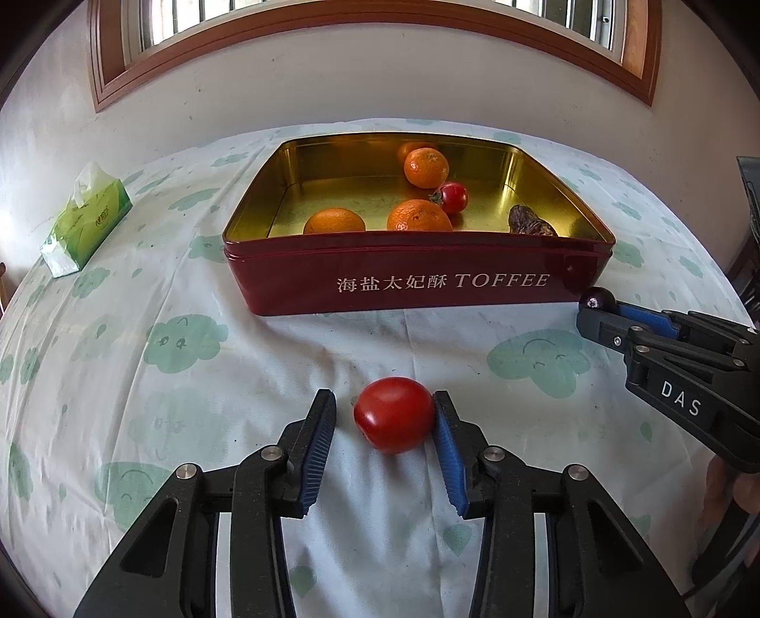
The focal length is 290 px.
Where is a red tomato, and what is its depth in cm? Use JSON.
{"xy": [394, 412], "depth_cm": 10.2}
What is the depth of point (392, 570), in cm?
8.2
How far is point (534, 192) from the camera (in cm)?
23.2
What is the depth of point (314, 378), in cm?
13.7
